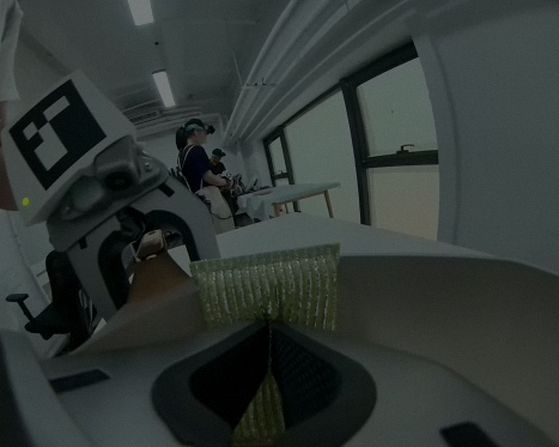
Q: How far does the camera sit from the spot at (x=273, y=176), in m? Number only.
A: 3.99
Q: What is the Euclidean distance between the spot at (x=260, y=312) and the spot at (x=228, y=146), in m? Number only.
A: 4.76
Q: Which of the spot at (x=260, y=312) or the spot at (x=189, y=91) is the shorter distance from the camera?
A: spot at (x=260, y=312)
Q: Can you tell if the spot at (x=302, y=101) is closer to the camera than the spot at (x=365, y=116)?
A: No
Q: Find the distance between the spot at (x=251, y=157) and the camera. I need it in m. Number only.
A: 4.03
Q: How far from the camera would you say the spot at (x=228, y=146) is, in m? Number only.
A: 4.25
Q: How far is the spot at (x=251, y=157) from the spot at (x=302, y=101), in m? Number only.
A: 2.22
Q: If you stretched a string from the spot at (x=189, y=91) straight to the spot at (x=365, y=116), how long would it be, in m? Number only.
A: 3.72
